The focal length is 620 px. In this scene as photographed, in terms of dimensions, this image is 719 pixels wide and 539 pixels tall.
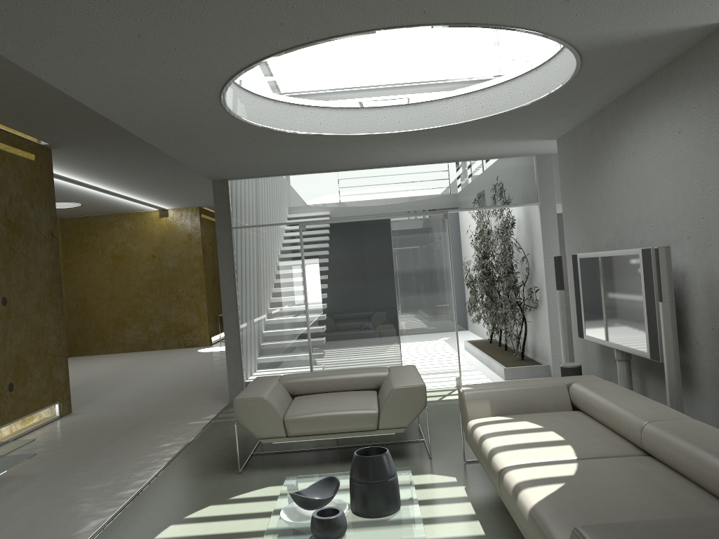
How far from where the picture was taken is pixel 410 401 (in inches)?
186

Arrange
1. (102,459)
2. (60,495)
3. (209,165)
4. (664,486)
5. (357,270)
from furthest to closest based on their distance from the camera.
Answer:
(357,270)
(209,165)
(102,459)
(60,495)
(664,486)

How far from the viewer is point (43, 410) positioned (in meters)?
7.17

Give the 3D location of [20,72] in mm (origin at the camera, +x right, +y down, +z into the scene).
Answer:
(-2759, -1604, 5071)

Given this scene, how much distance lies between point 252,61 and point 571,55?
220 cm

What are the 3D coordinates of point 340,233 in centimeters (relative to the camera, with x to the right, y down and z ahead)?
(-22, -43, 745)

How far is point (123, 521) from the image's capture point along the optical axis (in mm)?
3959

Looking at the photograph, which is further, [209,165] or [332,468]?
[209,165]

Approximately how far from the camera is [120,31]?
298 centimetres

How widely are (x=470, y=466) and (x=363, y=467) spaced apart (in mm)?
1561

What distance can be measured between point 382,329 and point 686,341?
12.3ft

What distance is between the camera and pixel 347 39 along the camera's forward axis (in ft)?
13.3

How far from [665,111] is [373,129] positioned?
2398mm

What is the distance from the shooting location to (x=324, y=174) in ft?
24.6

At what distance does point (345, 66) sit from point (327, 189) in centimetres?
299

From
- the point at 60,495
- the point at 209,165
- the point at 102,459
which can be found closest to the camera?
the point at 60,495

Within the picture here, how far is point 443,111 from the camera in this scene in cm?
552

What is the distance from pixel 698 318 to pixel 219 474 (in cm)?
359

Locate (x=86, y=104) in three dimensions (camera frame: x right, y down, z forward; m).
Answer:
(-1.79, -1.08, 4.08)

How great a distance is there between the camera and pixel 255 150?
235 inches

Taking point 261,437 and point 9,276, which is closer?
point 261,437

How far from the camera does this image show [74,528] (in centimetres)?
391

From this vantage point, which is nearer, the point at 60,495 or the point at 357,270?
the point at 60,495
